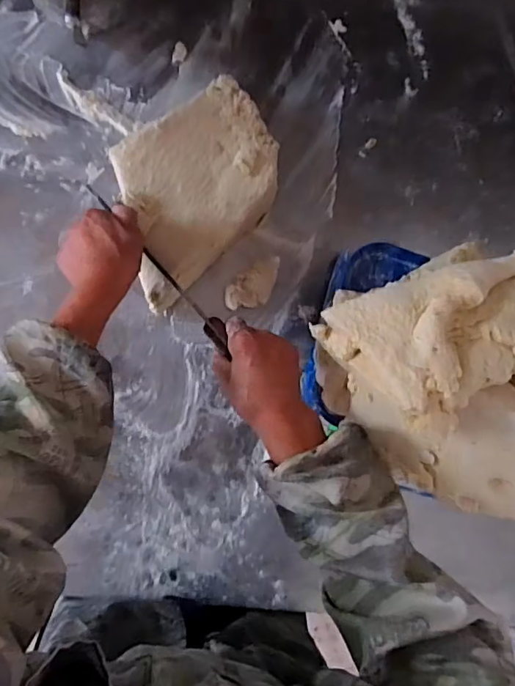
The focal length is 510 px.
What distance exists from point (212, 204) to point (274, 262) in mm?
112

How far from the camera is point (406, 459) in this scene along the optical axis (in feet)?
1.676

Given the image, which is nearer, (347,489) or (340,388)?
(347,489)

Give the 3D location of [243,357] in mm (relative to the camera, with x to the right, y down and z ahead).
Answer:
(-13, 14, 481)

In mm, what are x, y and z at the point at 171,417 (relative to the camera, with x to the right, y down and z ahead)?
(-116, 100, 687)

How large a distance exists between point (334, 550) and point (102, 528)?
1.204 feet

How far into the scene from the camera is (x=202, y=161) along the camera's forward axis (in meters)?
0.636

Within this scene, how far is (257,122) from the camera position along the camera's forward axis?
0.659 meters

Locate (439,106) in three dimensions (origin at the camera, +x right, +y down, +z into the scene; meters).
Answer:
(0.267, -0.347, 0.747)

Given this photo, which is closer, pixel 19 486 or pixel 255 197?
pixel 19 486

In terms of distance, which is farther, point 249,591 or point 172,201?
point 249,591

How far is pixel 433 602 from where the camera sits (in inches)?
15.12

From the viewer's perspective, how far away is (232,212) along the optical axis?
64.1 cm

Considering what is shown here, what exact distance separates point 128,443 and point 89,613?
0.201 m

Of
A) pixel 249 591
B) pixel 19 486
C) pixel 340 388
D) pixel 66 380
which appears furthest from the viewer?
pixel 249 591

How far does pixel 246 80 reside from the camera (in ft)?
2.367

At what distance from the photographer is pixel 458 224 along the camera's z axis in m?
0.744

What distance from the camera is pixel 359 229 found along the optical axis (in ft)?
2.421

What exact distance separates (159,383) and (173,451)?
0.093m

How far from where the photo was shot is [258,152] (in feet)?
2.115

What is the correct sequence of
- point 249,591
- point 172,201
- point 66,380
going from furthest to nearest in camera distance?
1. point 249,591
2. point 172,201
3. point 66,380

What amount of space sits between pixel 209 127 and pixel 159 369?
1.049 ft

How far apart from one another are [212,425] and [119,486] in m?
0.146
